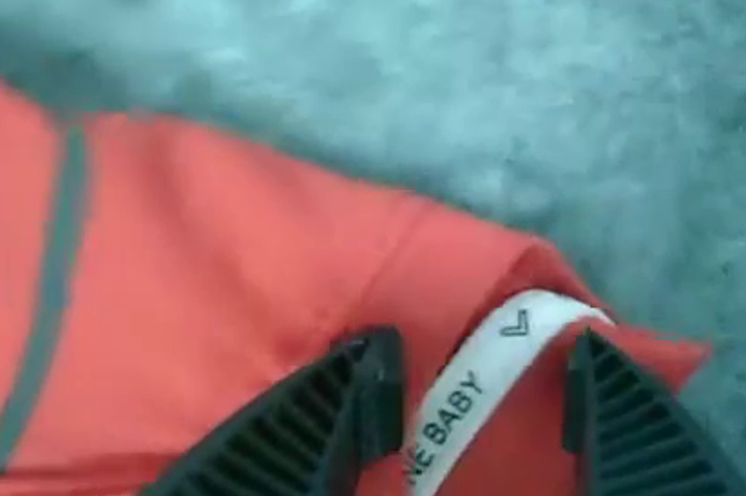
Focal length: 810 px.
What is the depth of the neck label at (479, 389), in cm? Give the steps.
Actual span ≈ 3.9 cm
Opposite edges: (405, 469), (566, 298)
Span in pixels = sqrt((566 - 405)^2 + (469 - 298)^2) = 235 px
Depth = focal length * actual span / span in pixels = 810 * 3.9 / 235 = 13.4 cm
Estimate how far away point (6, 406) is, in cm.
12.6
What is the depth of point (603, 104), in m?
0.151
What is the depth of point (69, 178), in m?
0.125
